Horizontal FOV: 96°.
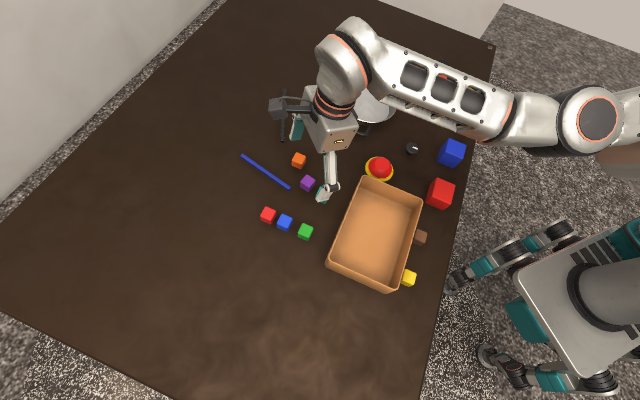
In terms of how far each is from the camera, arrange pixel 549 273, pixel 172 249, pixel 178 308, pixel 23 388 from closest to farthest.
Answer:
pixel 178 308, pixel 172 249, pixel 549 273, pixel 23 388

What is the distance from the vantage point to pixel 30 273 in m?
0.56

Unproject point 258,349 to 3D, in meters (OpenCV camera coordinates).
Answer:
(-0.115, 0.281, 0.547)

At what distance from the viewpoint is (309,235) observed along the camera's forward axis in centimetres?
62.5

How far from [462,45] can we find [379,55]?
844 mm

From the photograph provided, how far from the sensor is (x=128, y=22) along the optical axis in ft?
5.05

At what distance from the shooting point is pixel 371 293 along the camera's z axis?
24.22 inches

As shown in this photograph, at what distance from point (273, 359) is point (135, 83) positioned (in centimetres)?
179.8

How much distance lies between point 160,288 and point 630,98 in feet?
2.70

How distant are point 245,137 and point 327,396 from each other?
59.4cm

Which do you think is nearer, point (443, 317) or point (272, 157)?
point (272, 157)

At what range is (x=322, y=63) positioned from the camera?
39.4 centimetres

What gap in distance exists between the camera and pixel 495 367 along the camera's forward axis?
1.27 m

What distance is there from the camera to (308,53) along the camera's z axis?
900 millimetres

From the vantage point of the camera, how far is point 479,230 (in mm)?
1550

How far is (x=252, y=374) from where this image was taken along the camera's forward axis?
52.9 cm

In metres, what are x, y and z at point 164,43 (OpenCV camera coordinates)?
(-0.972, -0.979, 1.823)

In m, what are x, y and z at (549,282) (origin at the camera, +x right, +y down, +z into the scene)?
(0.687, 0.247, 0.872)

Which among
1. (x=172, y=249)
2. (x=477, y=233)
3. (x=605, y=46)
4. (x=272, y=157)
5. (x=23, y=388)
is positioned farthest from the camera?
(x=605, y=46)

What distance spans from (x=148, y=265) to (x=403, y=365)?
1.776 ft

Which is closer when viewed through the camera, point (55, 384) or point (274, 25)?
point (274, 25)

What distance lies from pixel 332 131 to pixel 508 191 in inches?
64.40

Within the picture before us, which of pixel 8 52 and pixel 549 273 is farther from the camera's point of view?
pixel 8 52
